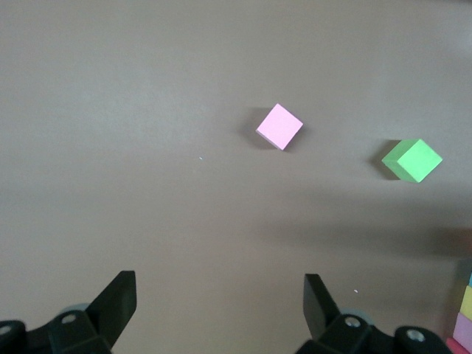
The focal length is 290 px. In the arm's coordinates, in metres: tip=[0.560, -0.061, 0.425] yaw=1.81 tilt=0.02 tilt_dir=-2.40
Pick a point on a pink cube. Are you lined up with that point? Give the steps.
Pink cube: at (279, 127)
Where the gripper would land: (235, 195)
Error right in the image ≈ 0.083 m
Error up in the image ≈ 0.130 m
Image right, in the arm's axes = (cos(yaw), sin(yaw)) = (cos(1.81), sin(1.81)) = (-0.237, 0.972)
Image up, in the arm's axes = (-sin(yaw), cos(yaw)) = (-0.972, -0.237)
Move = error right × image right + error up × image up = 0.083 × (-0.237, 0.972) + 0.130 × (-0.972, -0.237) = (-0.146, 0.050) m
Target = tip + move = (0.560, -0.061) + (-0.146, 0.050) = (0.414, -0.011) m
Length of the move = √((-0.146)² + 0.050²) = 0.154 m
Lined up (within 0.02 m)? 0.154 ≥ 0.02, so no
